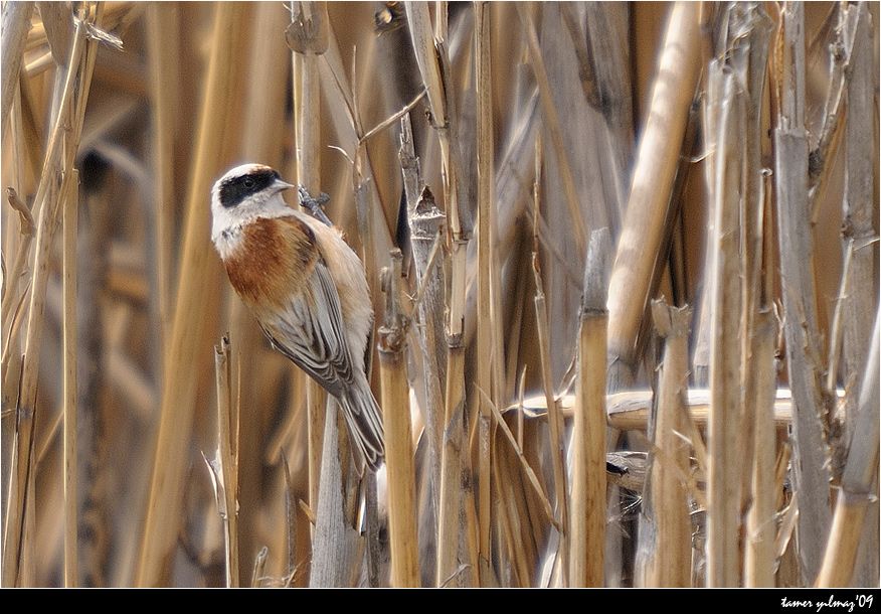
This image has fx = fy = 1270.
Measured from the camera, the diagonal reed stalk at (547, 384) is 39.3 centimetres away.
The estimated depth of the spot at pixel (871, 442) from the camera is 34.8 centimetres.
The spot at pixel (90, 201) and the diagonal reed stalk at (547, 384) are 27.1 centimetres apart.
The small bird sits 44.7 centimetres from the camera.
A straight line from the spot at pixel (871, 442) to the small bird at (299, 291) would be 20.0 centimetres long.
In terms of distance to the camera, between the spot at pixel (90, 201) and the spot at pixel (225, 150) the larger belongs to the spot at pixel (90, 201).
